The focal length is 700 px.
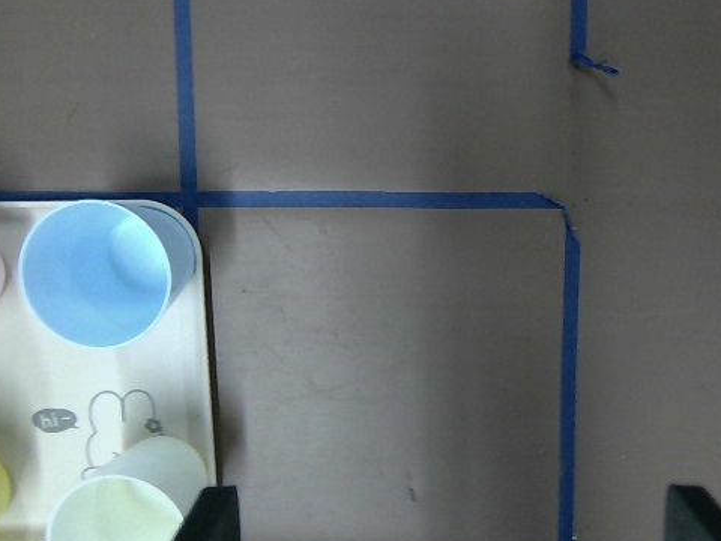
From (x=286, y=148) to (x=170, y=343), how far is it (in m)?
0.145

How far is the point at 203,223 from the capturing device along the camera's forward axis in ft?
1.449

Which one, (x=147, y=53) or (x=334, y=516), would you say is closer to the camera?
(x=147, y=53)

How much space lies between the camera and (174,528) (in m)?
0.464

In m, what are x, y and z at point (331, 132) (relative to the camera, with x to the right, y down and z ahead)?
(-0.018, -0.085, 0.428)

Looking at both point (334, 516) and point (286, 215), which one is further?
point (334, 516)

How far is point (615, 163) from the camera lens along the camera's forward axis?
1.386 feet

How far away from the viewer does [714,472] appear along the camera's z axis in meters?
0.451

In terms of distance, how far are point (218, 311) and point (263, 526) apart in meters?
0.147

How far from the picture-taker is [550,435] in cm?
45.2

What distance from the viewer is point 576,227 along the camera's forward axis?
1.411 feet

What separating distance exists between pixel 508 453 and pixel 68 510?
0.865ft

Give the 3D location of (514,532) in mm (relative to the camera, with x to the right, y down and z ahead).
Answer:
(102, 174, 463)

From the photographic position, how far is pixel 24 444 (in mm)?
468

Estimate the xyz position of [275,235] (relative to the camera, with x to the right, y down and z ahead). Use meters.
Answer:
(-0.053, -0.022, 0.440)

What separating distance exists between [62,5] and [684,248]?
410mm

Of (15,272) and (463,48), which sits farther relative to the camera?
(15,272)

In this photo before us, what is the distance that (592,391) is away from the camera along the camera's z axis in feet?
1.463

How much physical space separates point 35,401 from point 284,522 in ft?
0.586

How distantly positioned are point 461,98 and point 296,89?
0.101 metres

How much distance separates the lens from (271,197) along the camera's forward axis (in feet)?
1.433
